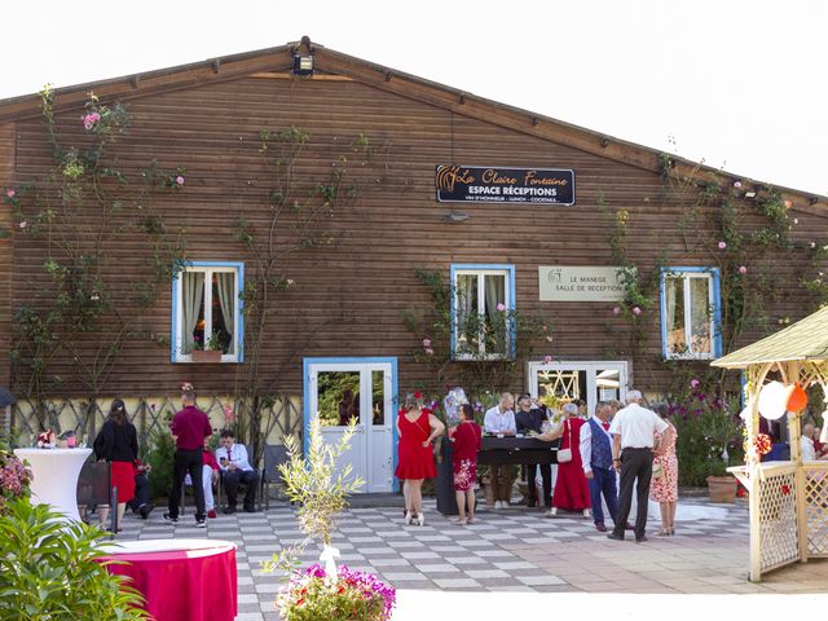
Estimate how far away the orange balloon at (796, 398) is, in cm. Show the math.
Edges: (797, 383), (797, 413)
Real span ≈ 28.1 cm
Apparent span = 413 - 383 = 30 px
Focal length ≈ 1050 px
Depth = focal length * real span / apparent span = 1050 * 28.1 / 30 = 983.5 cm
